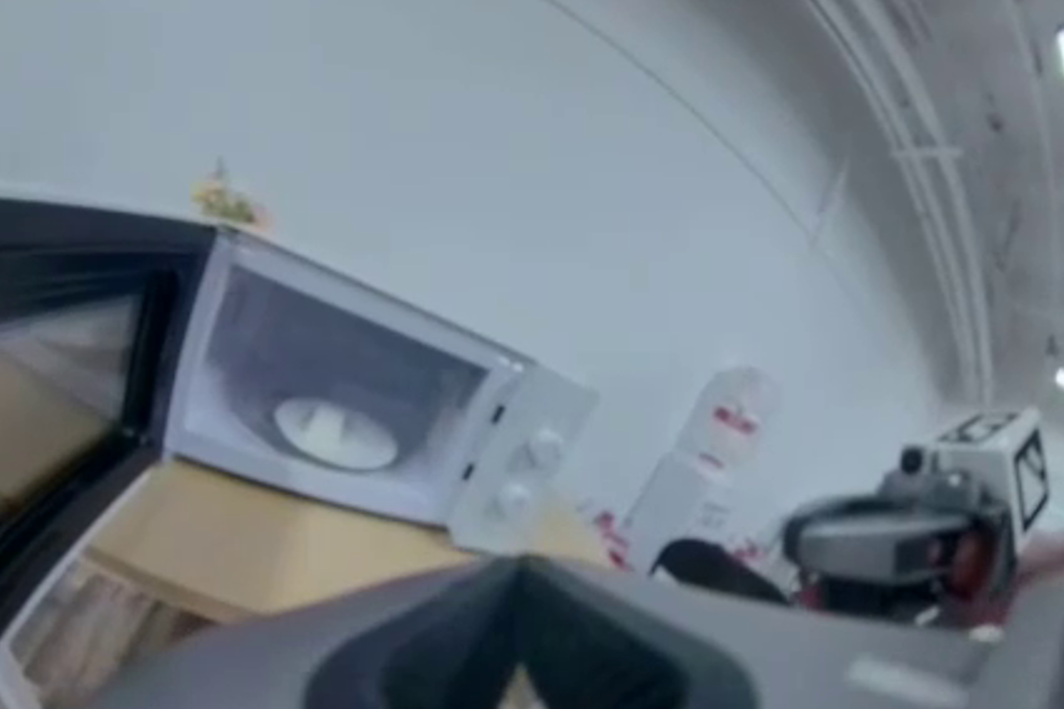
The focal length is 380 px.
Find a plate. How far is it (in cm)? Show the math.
Location: (335, 433)
Edges: (272, 415), (396, 456)
Size in pixels = √((396 - 272)² + (456 - 415)²) = 131 px
Real size ≈ 14.9 cm
Depth = focal length × real size / size in pixels = 380 × 14.9 / 131 = 43.2 cm
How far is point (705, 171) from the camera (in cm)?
139.6
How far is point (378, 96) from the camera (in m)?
0.979
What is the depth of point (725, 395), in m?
1.483
